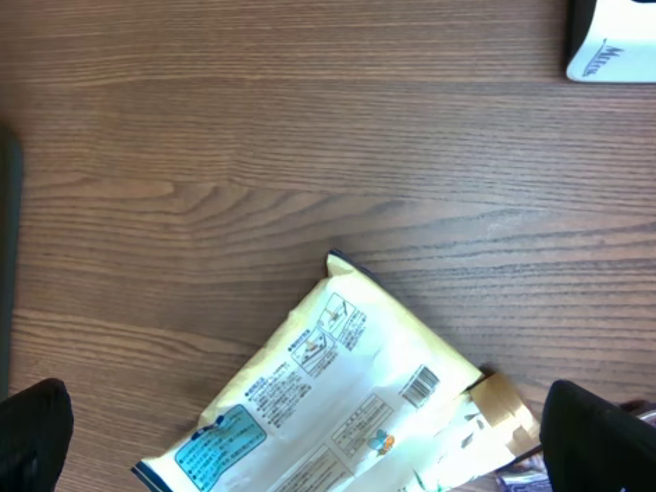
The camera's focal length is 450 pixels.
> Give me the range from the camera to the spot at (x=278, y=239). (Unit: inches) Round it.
14in.
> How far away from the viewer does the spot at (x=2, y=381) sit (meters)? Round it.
0.38m.
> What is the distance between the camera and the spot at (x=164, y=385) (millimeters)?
367mm.
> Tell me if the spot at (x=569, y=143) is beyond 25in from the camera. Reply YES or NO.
NO.
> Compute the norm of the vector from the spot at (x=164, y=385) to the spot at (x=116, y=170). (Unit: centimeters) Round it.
19cm.
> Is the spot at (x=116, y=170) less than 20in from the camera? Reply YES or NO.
YES.
